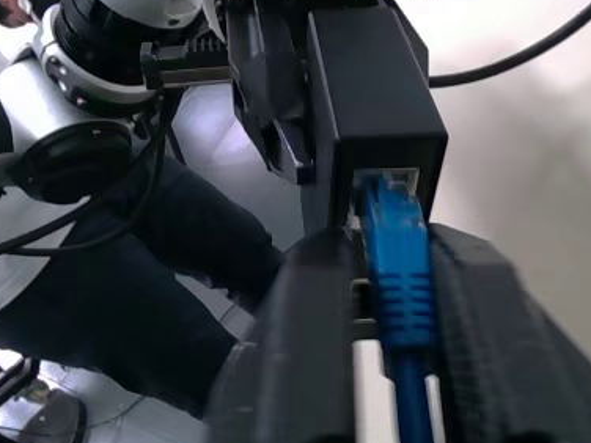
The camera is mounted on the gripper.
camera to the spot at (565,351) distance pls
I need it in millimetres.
69
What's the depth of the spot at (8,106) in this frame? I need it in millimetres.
309
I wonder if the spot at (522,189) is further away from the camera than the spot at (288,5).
Yes
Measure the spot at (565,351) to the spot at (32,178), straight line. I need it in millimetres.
298
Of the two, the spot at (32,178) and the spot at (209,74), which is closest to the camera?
spot at (209,74)
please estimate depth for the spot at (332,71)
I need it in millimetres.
119
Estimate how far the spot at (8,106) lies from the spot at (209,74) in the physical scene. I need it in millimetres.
159
